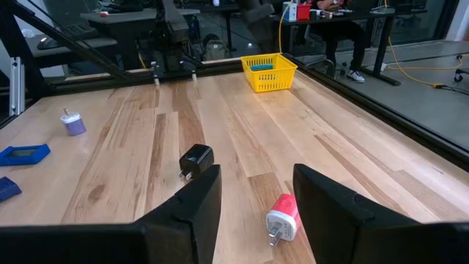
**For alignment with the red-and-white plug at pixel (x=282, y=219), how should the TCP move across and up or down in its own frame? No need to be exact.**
Right: 1 inch, down: 4 inches.

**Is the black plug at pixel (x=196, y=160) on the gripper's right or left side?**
Left.

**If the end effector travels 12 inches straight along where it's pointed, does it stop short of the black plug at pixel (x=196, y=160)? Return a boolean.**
False

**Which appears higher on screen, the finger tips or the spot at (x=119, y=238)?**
In the frame, the finger tips appear higher than the spot at (x=119, y=238).

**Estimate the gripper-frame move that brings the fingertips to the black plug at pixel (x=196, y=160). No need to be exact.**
It's 3 inches left, 3 inches down and 7 inches forward in the gripper's frame.

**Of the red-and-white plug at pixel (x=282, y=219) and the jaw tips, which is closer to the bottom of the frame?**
The red-and-white plug at pixel (x=282, y=219) is closer to the bottom edge than the jaw tips.

